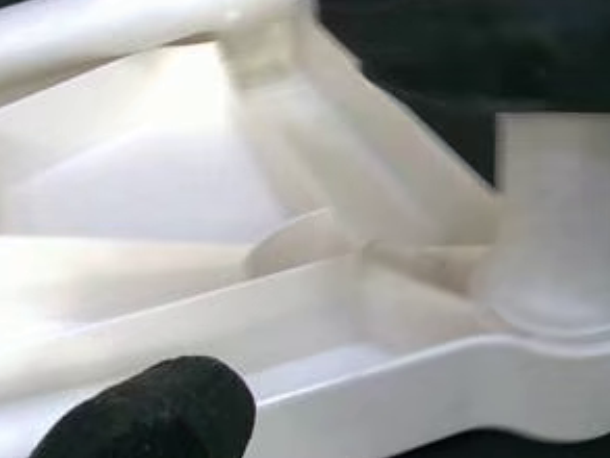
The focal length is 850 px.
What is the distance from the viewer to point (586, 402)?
236 millimetres

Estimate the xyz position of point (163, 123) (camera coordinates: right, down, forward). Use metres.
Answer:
(-0.064, -0.047, 0.413)

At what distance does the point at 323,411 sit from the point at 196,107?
0.696 feet

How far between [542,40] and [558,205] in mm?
59

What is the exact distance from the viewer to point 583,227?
213 millimetres

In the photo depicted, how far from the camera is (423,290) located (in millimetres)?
270

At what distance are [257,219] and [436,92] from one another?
18.1cm

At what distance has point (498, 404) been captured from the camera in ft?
0.806

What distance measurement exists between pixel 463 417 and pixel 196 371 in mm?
170

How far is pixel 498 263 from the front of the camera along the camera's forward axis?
0.245 m

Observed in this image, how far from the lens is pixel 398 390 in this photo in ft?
0.802

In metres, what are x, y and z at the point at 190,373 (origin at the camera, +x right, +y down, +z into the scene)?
(-0.012, 0.016, 0.095)

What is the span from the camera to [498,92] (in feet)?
0.583

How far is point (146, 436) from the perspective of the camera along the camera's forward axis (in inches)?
3.07

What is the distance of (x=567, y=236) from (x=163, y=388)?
0.154m

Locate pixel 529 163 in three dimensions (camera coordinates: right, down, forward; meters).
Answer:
(0.056, -0.016, 0.209)

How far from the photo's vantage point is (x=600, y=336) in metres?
0.228
